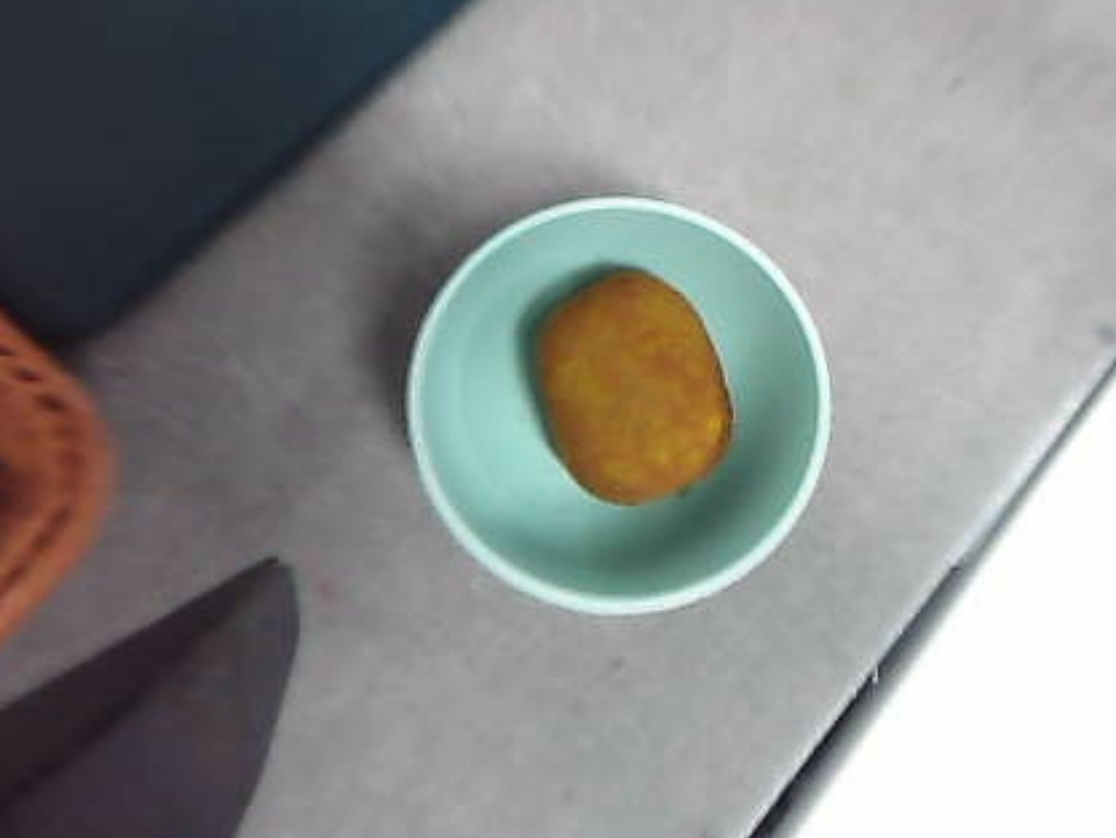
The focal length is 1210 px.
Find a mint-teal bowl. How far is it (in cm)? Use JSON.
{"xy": [584, 552], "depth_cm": 36.3}
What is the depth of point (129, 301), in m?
0.38
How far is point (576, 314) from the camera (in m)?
0.37
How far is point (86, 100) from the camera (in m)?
0.39
